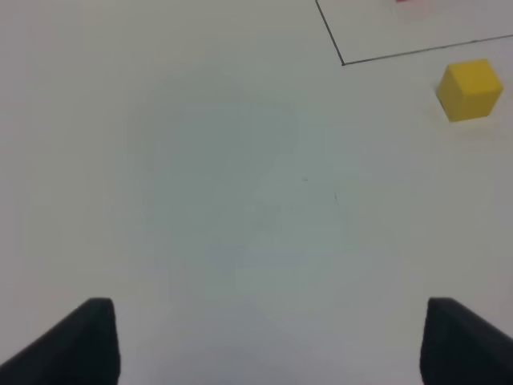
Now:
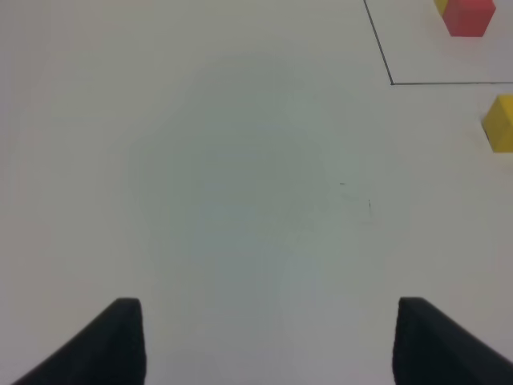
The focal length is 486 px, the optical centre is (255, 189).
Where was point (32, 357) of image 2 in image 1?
out of view
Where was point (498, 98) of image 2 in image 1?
[449, 67]
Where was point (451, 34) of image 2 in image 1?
[397, 1]
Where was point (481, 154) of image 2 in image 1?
[438, 127]
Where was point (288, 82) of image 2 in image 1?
[239, 79]
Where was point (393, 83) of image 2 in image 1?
[344, 64]
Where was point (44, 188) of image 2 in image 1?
[9, 235]
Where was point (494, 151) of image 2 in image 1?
[450, 121]
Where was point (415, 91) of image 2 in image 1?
[367, 69]
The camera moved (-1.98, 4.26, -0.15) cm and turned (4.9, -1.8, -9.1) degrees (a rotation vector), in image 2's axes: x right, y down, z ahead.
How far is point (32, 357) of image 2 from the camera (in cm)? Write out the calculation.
In image 1: out of view, so can't triangulate
Estimated depth ≈ 33.5 cm
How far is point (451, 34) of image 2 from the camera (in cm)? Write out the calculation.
In image 1: (397, 1)
Lens distortion: small
Corrected for the turn = (397, 1) rotated by (-4.9, 1.8, 9.1) degrees = (434, 71)
Parallax in y = 71 - 34 = 37 px
Pixels from centre = 71 - 189 = -118 px
Depth = (focal length * move down - pixels from centre * move ahead) / parallax = (486 * 4.26 - (-118) * (-0.15)) / 37 = (2070.36 - 17.7) / 37 = 2052.66 / 37 = 55.5 cm
